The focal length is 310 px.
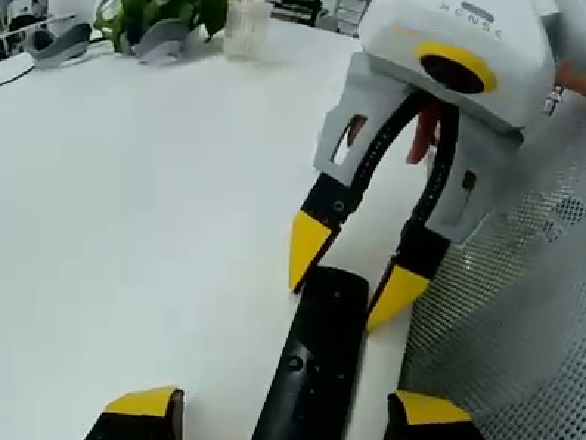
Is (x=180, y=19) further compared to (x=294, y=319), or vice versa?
(x=180, y=19)

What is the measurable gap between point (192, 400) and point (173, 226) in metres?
0.12

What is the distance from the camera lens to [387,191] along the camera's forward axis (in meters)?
0.29

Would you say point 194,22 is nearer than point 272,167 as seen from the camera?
No

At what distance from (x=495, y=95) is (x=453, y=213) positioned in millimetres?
76

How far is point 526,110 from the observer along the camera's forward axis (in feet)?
0.24

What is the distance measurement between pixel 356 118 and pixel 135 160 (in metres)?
0.20

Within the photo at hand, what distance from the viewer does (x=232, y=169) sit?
0.27 metres

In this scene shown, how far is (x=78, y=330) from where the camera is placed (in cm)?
13.1

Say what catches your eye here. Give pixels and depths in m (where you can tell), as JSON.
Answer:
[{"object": "white table", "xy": [67, 228], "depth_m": 0.178}, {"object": "black remote control", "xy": [310, 405], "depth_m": 0.124}, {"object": "glass jar", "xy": [248, 24]}]

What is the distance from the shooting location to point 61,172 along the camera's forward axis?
220mm

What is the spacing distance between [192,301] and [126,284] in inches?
1.65

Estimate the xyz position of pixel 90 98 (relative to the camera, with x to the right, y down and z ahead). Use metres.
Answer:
(-0.277, -0.174, 0.342)

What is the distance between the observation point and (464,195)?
136 millimetres

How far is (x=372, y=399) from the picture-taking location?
13.8 cm

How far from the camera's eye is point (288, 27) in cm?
115.6

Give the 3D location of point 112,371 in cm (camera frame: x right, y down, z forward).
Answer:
(-8.8, 7.2, 12.1)
